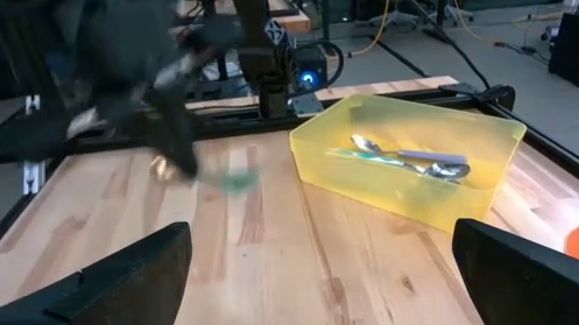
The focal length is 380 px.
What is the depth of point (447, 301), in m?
0.34
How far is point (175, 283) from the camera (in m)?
0.10
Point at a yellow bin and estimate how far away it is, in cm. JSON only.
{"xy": [407, 126], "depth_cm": 58.3}
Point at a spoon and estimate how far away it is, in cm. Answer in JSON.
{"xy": [368, 146], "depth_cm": 56.5}
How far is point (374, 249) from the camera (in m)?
0.40
